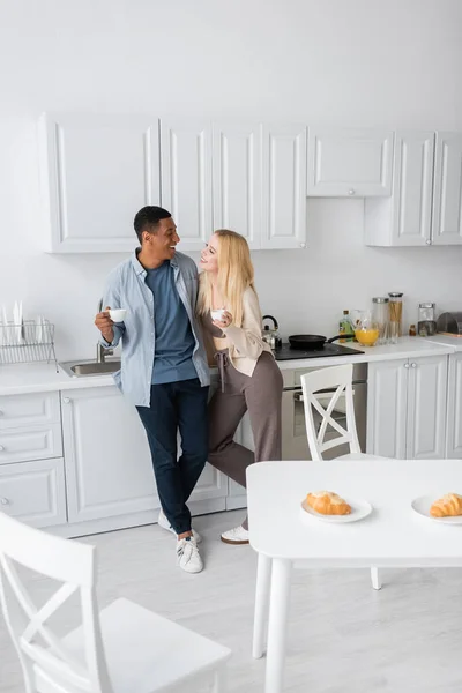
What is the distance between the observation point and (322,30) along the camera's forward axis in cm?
420

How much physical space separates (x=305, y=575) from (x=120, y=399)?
1166mm

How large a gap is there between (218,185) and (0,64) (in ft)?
3.90

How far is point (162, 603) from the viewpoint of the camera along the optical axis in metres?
2.98

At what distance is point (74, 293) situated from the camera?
3.85m

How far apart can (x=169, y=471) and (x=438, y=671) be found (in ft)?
4.63

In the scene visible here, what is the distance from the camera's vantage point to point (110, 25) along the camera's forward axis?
3.71m

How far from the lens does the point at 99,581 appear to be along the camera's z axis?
3139mm

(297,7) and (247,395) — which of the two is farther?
(297,7)

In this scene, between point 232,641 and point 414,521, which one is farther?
point 232,641

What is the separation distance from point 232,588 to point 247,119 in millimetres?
2467

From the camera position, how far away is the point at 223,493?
381 centimetres

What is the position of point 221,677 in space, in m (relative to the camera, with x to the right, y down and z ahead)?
(-0.02, 0.83, 1.85)

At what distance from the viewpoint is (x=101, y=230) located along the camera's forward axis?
11.5ft

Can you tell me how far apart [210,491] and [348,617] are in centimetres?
112

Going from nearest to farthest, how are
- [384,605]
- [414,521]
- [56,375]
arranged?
[414,521] → [384,605] → [56,375]

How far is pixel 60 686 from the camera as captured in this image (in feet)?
5.53

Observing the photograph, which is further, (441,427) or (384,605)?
(441,427)

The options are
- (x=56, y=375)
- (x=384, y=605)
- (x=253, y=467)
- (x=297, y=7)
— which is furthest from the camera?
(x=297, y=7)

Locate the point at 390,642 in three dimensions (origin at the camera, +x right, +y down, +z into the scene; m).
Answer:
(0.58, 1.08, 2.68)

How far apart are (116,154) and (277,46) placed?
1.28m

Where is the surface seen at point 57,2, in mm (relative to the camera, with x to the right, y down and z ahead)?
(-849, -1678, 3598)

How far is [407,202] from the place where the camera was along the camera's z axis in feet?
14.0
